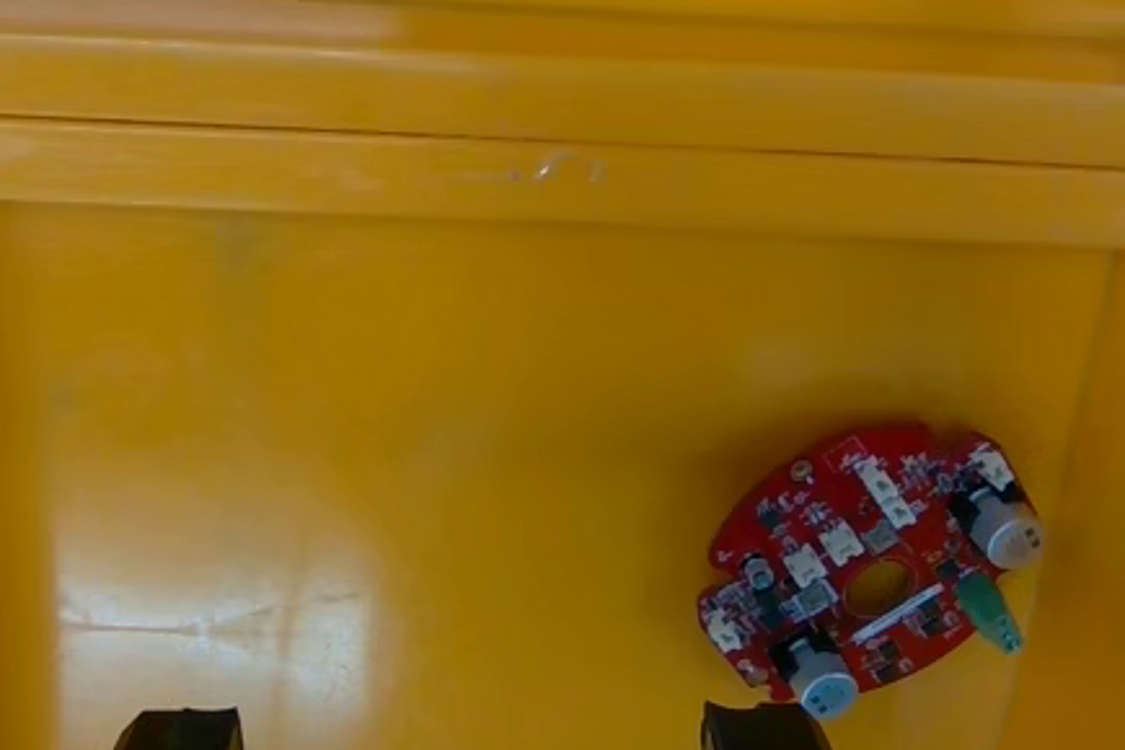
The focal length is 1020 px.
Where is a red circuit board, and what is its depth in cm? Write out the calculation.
Position in the image: (815, 539)
Endpoints: (720, 646), (1013, 471)
Span in the image = √((1013 - 720)² + (646 - 471)²) = 341 px
True span ≈ 8.8 cm
Depth = focal length · true span / span in the image = 1020 · 8.8 / 341 = 26.3 cm
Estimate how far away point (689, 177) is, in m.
0.18
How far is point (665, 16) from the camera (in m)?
0.24
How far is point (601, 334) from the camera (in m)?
0.26
